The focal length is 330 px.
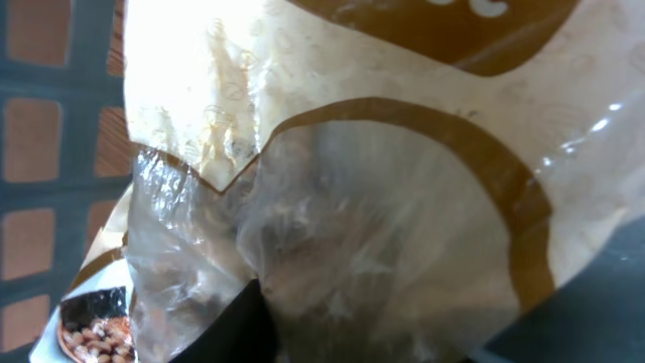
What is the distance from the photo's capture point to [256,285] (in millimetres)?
87

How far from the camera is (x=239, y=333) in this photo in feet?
0.215
